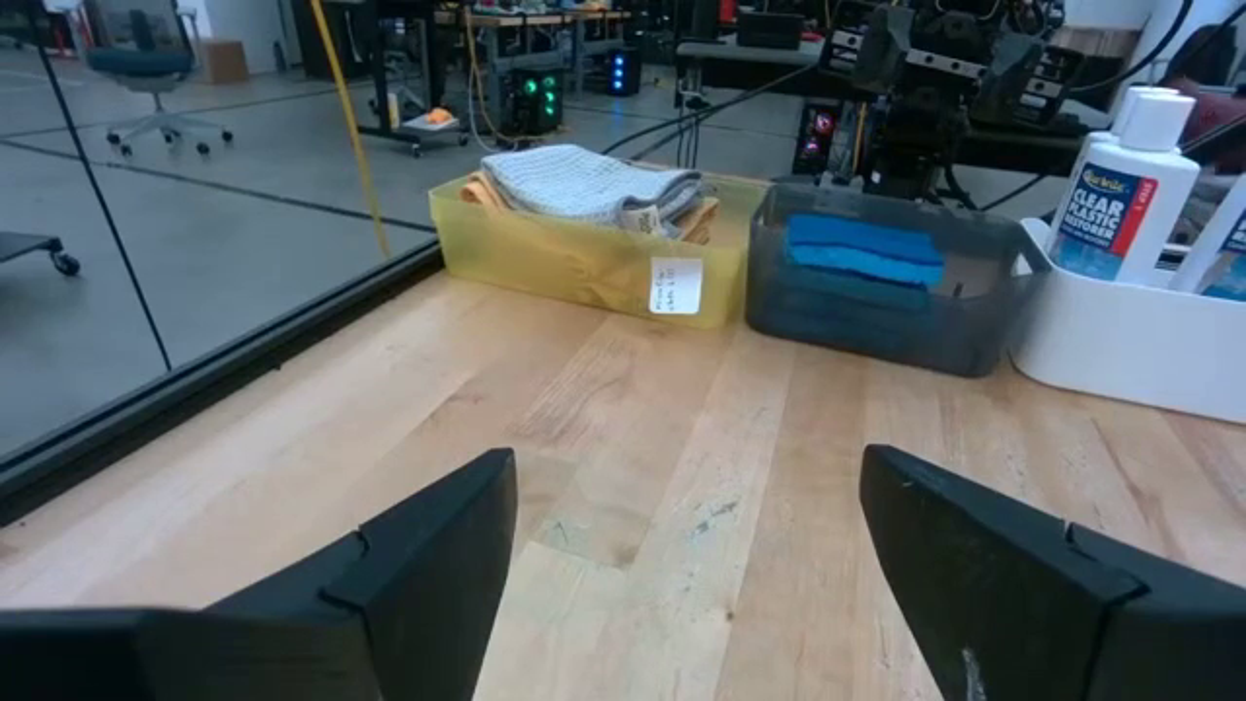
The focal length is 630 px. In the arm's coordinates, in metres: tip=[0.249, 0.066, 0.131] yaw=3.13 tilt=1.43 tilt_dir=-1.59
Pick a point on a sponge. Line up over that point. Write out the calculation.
Sponge: pixel (865, 248)
Going straight down, the gripper lands: below the picture
Offset right in the picture ~ 0.157 m
Offset up in the picture ~ 0.332 m
Picture right, in the arm's axes = (cos(yaw), sin(yaw)) = (cos(3.13), sin(3.13)) = (-1.000, 0.012)
Picture up, in the arm's axes = (-sin(yaw), cos(yaw)) = (-0.012, -1.000)
Move = offset right * picture right + offset up * picture up = 0.157 * (-1.000, 0.012) + 0.332 * (-0.012, -1.000) = (-0.161, -0.330) m
Target = tip + move = (0.249, 0.066) + (-0.161, -0.330) = (0.088, -0.264) m
Length of the move = sqrt((-0.161)**2 + (-0.330)**2) = 0.367 m
Already lined up (within 0.02 m)? 0.367 >= 0.02, so no
